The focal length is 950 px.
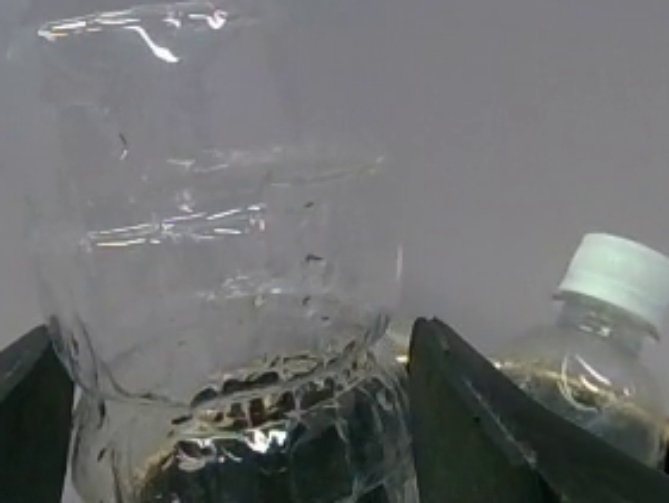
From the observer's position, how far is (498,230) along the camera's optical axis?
62.0cm

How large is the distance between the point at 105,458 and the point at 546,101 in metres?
0.433

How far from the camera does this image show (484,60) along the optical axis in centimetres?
55.0

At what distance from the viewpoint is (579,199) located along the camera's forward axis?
1.834 feet

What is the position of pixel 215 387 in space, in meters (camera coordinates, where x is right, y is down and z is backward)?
(-0.019, 0.021, -0.146)

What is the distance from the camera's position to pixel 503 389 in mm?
114

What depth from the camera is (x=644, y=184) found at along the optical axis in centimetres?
51.9

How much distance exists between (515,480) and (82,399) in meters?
0.081

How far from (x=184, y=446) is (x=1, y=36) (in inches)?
16.82

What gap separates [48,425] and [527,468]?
0.226 ft

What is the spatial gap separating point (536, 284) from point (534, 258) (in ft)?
0.063

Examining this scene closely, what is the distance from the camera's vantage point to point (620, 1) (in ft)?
1.535

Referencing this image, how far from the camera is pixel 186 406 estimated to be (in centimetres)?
14.6

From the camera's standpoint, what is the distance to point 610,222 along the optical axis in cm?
55.0

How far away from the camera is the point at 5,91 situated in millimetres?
521

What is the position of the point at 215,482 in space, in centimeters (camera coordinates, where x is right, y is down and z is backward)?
(-1.8, 3.6, -14.5)

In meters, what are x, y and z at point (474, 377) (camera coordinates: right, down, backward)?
(0.017, 0.016, -0.119)

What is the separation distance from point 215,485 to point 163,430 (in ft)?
0.038
